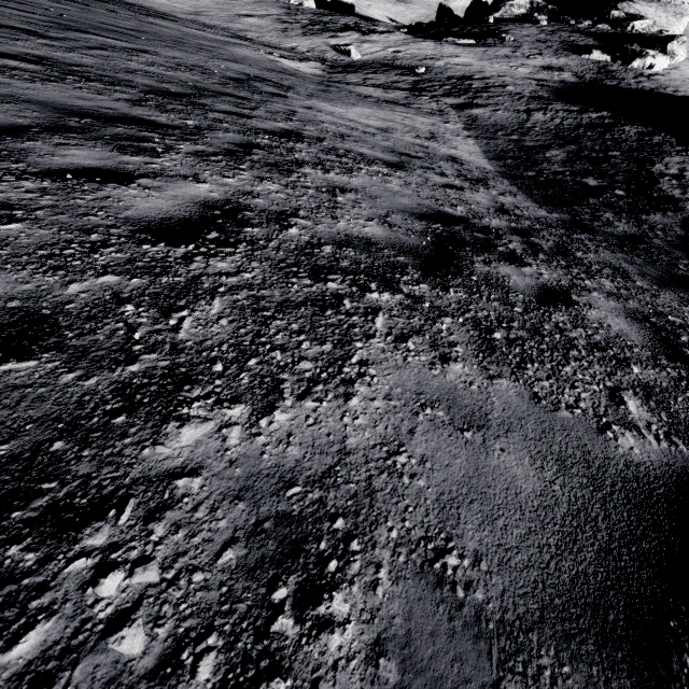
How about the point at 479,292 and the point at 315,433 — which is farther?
the point at 479,292

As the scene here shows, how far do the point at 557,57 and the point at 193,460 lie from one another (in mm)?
42213

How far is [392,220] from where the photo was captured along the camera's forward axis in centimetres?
396

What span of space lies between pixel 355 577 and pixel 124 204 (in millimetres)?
2746

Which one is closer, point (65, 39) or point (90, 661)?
point (90, 661)

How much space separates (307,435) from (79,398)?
830 millimetres

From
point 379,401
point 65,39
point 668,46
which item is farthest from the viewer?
point 668,46

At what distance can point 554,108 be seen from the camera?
56.1 feet

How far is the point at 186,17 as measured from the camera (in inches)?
807

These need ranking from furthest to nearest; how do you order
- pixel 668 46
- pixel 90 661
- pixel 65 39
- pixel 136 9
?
pixel 668 46, pixel 136 9, pixel 65 39, pixel 90 661

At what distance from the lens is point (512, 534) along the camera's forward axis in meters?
1.25

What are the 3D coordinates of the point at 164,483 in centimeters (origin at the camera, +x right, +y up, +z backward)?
(-57, -44, -108)

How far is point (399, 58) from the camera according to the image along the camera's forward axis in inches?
883

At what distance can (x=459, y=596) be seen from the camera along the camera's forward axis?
1044 millimetres

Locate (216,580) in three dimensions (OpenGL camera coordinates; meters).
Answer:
(-0.34, -0.64, -0.93)

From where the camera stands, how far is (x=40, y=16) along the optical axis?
27.9 ft

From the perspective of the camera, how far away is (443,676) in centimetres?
89

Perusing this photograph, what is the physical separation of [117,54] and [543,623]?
425 inches

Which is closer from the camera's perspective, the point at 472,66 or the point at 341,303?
the point at 341,303

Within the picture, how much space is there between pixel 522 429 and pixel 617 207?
410 inches

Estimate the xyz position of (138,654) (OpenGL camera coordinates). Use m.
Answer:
(-0.47, -0.71, -0.79)

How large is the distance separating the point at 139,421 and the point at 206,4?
35.2 metres

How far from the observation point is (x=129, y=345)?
58.5 inches
